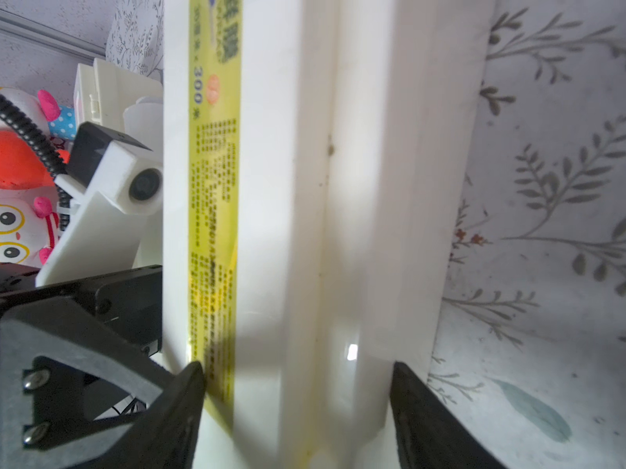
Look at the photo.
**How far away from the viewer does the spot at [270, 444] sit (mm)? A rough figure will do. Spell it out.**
Seventy-five millimetres

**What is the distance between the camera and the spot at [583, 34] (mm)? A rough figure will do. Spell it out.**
Ninety-six millimetres

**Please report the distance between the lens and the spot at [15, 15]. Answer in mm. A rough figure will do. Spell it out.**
Five hundred twenty-six millimetres

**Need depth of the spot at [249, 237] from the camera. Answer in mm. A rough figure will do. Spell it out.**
Seventy-four millimetres

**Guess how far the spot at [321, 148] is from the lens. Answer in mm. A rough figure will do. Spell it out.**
Sixty-seven millimetres

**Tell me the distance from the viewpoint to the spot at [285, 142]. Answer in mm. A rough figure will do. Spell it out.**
Sixty-four millimetres

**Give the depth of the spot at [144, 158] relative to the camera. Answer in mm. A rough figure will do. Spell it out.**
One hundred twenty-eight millimetres

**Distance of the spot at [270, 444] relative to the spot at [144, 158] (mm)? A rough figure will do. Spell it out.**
One hundred thirty millimetres

